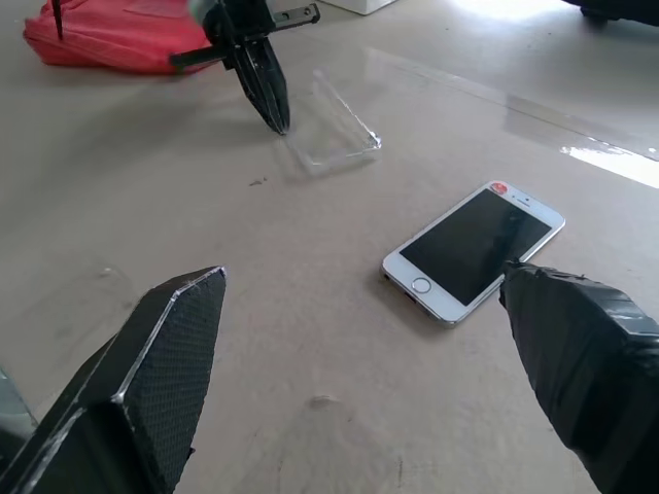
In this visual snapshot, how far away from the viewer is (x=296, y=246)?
0.248m

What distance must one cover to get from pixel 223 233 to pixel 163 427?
197 millimetres

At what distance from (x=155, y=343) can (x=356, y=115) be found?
0.997ft

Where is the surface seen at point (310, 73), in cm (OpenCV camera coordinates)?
(-1.3, -16.4, 38.5)

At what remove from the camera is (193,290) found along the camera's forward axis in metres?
0.082

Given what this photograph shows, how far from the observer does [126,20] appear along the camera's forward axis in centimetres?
39.5

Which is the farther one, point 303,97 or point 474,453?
point 303,97

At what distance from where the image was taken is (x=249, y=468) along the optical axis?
0.167 meters

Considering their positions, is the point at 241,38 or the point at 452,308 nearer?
the point at 452,308

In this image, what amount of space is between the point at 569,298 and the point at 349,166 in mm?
234

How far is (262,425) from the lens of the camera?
0.178 meters

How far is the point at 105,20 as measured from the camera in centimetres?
38.9

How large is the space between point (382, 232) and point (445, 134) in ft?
0.391

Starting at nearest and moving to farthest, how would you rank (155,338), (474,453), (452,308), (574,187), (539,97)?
(155,338)
(474,453)
(452,308)
(574,187)
(539,97)

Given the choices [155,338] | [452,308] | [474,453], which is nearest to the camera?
[155,338]

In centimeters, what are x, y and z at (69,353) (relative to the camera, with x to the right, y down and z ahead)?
(-12.9, 5.4, 20.3)

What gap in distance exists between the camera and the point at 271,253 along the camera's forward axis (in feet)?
0.801

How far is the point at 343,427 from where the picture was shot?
17.6 cm

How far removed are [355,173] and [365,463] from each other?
0.621 feet

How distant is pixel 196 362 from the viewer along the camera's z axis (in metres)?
0.081

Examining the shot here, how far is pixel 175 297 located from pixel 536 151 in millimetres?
302

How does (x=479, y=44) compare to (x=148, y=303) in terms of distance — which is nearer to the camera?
(x=148, y=303)

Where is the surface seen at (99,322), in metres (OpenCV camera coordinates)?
(-0.119, 0.040, 0.214)
